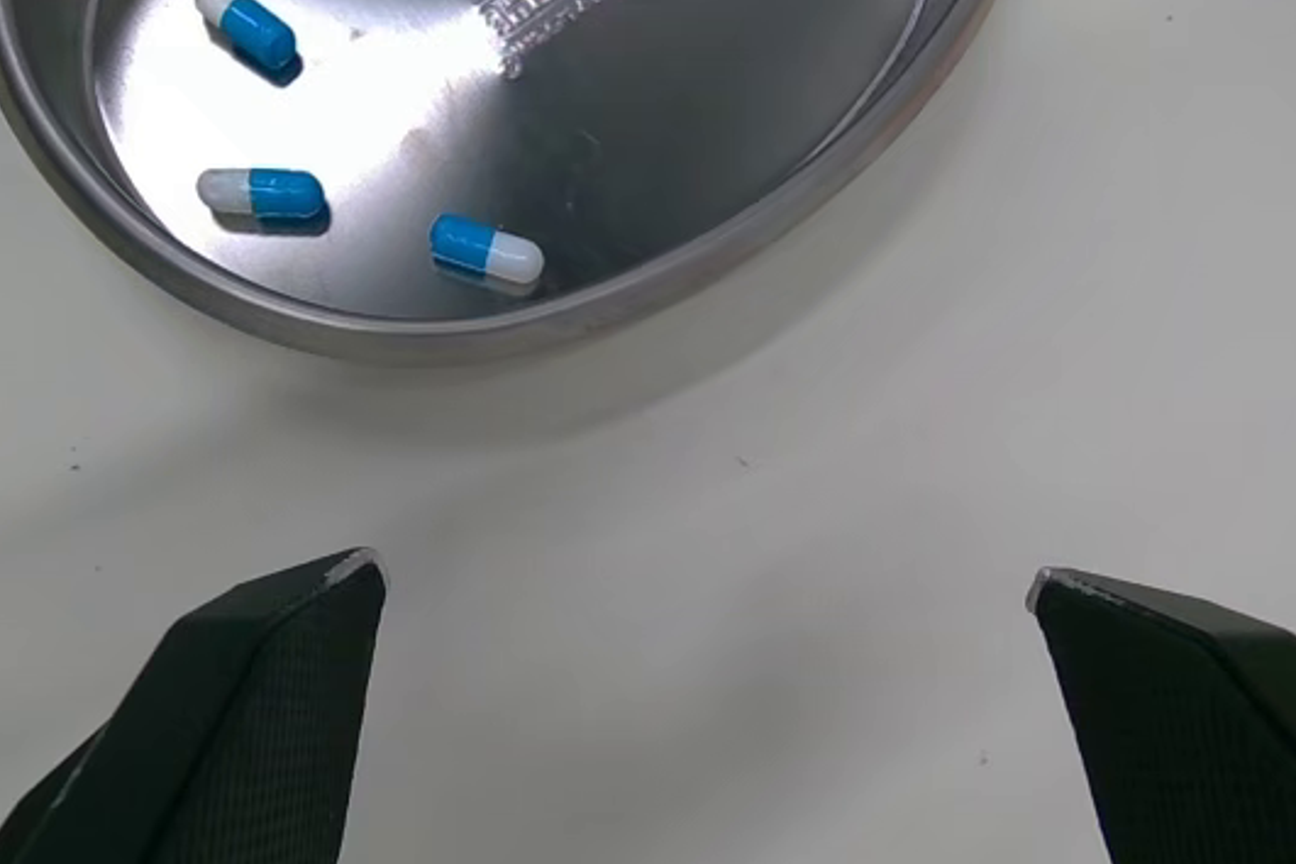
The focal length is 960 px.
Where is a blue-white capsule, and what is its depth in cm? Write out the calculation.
Location: (464, 245)
Endpoints: (430, 233), (541, 270)
Size in the image = sqrt((541 - 430)**2 + (270 - 233)**2) = 117 px
Actual size ~ 1.9 cm
Depth = focal length * actual size / size in the image = 960 * 1.9 / 117 = 15.6 cm
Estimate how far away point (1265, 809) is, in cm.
6.7
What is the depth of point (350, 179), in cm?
15.8
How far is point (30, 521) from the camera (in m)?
0.15
